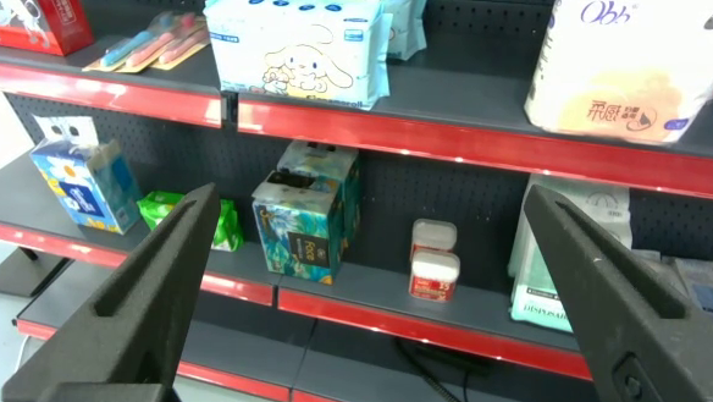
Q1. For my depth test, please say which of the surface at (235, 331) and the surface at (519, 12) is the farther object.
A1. The surface at (235, 331).

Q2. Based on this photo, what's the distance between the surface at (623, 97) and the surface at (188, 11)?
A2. About 28.4 inches.

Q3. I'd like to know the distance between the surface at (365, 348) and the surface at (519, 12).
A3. About 32.2 inches.

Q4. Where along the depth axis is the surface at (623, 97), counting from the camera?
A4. About 16.1 inches.

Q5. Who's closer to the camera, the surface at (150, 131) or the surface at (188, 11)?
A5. The surface at (188, 11).

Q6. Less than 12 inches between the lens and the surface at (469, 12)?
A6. No.

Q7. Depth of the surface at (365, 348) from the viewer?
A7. About 40.4 inches.

